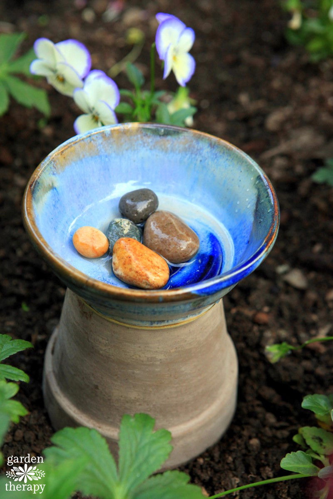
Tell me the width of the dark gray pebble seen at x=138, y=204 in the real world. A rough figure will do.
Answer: 1 inch.
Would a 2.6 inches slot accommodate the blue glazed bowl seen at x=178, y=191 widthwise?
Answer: No.
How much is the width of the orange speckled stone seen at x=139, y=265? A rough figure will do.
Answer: 1 inch.
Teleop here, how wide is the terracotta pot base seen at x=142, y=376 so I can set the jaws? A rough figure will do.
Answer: 5 inches.
